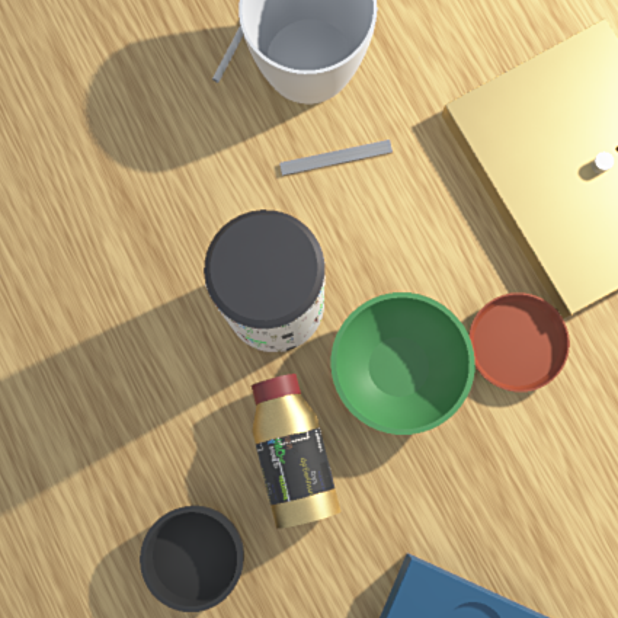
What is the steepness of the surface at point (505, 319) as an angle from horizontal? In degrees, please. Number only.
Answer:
0
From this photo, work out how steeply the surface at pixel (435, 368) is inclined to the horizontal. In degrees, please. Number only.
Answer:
33
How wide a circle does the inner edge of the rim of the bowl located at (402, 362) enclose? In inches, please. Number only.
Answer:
3.3
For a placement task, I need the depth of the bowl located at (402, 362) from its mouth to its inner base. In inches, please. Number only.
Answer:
1.1
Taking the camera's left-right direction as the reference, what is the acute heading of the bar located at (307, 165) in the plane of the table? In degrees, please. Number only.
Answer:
12
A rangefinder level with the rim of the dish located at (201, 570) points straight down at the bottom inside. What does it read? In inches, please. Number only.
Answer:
0.7
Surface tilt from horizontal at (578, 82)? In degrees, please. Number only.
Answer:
0
